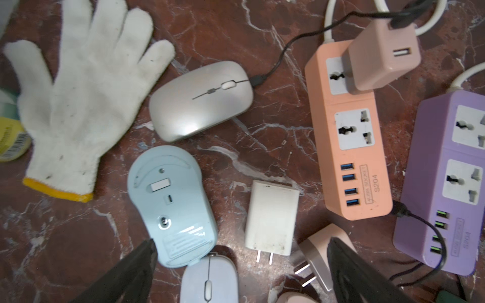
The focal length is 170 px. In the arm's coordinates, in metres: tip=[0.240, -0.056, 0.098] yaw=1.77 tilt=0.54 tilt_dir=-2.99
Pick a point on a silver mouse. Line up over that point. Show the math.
Silver mouse: pixel (200, 101)
Where the gripper would land: (239, 205)
Offset right in the picture ≈ -0.038 m
Offset up in the picture ≈ 0.101 m
Picture right, in the arm's axes = (cos(yaw), sin(yaw)) = (cos(1.77), sin(1.77)) = (-0.198, 0.980)
Picture up, in the arm's axes = (-sin(yaw), cos(yaw)) = (-0.980, -0.198)
Move = offset right · picture right + offset up · picture up = -0.038 · (-0.198, 0.980) + 0.101 · (-0.980, -0.198) = (-0.091, -0.057) m
New position = tip + move = (0.240, -0.056) + (-0.091, -0.057) = (0.149, -0.113) m
Distance to move = √((-0.091)² + (-0.057)²) = 0.107 m
Lined up to begin with (within 0.02 m)? 0.107 ≥ 0.02, so no
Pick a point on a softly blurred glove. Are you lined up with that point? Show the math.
Softly blurred glove: pixel (84, 104)
Where the gripper would land: (239, 205)
Offset right in the picture ≈ -0.164 m
Offset up in the picture ≈ 0.102 m
Picture right, in the arm's axes = (cos(yaw), sin(yaw)) = (cos(1.77), sin(1.77)) = (-0.198, 0.980)
Picture up, in the arm's axes = (-sin(yaw), cos(yaw)) = (-0.980, -0.198)
Move = offset right · picture right + offset up · picture up = -0.164 · (-0.198, 0.980) + 0.102 · (-0.980, -0.198) = (-0.067, -0.181) m
New position = tip + move = (0.240, -0.056) + (-0.067, -0.181) = (0.173, -0.237) m
Distance to move = √((-0.067)² + (-0.181)²) = 0.193 m
Lined up (within 0.02 m)? 0.193 ≥ 0.02, so no
